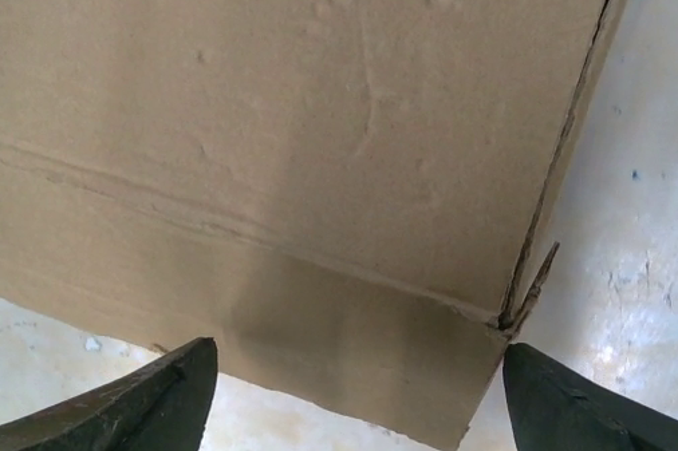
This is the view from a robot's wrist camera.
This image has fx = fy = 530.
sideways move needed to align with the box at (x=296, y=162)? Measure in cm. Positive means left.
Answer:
1.4
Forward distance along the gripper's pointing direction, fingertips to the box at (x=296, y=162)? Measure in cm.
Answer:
2.9
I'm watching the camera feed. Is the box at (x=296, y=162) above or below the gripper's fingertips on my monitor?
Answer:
above
